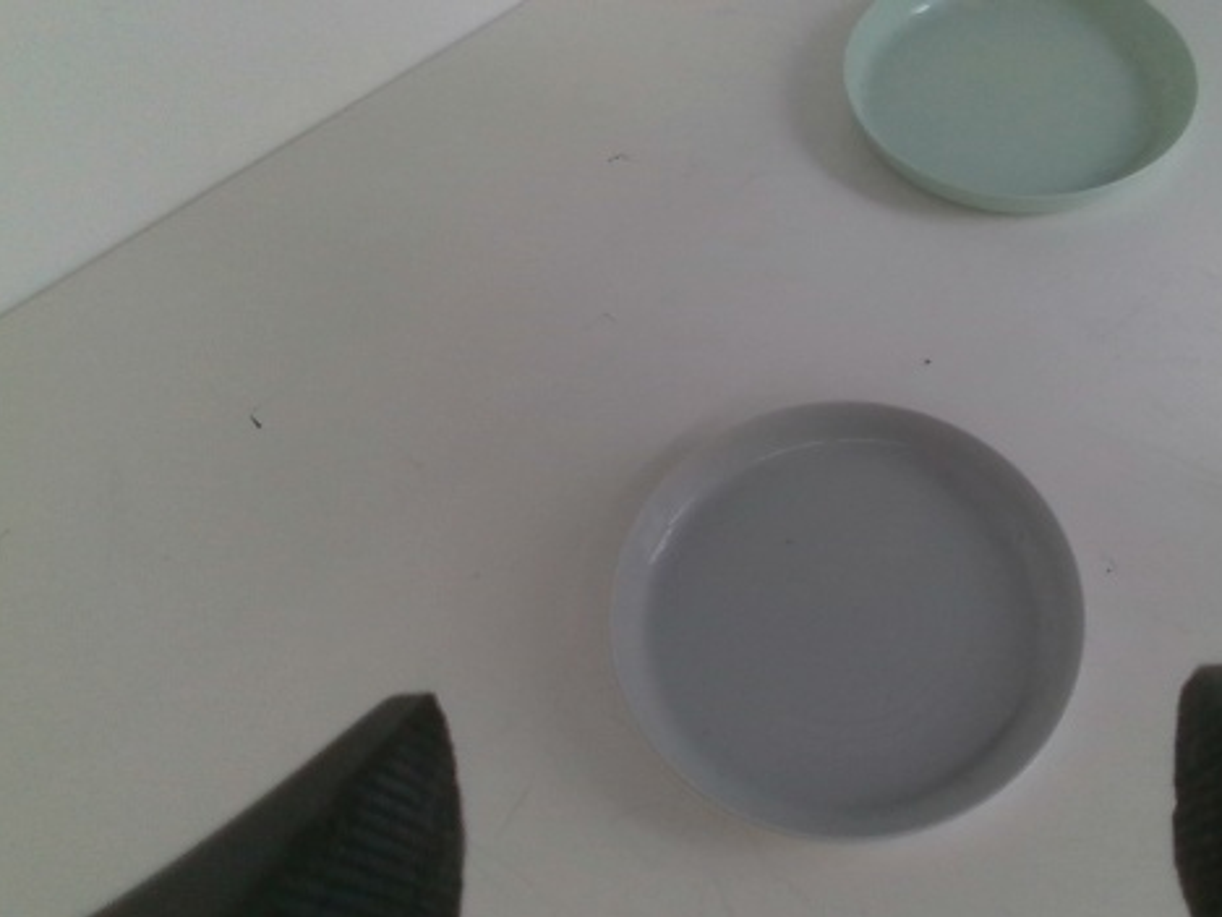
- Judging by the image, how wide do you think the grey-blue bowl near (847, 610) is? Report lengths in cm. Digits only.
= 18.7
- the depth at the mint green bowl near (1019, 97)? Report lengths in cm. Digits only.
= 68.7
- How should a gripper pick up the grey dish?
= It should grasp the raised rim gently and keep the dish level while lifting it.
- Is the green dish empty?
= Yes, it is empty.
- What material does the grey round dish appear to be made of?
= The grey dish appears to be made of plastic.
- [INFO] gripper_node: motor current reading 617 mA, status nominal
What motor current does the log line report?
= The log line reports a motor current of 617 mA.
